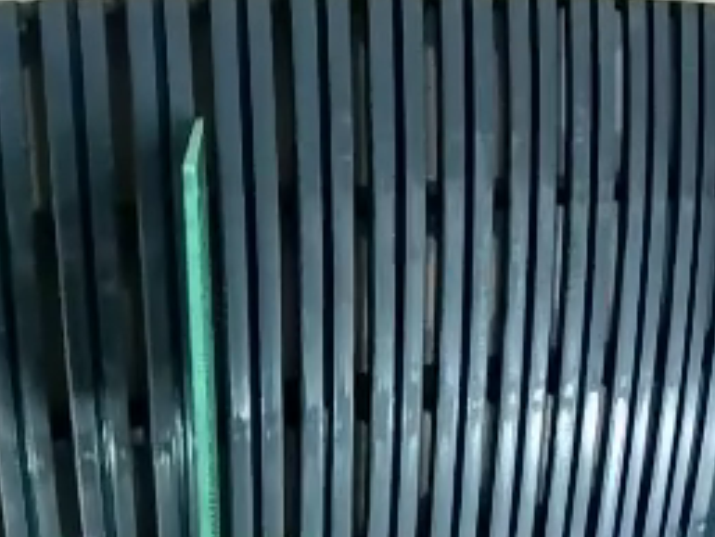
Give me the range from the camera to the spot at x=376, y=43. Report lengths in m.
0.193 m
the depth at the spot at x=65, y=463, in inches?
7.5 in
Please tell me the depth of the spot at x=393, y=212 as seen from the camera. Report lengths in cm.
20.2 cm
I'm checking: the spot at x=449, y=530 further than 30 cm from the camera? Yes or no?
no
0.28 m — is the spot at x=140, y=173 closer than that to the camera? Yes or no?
yes
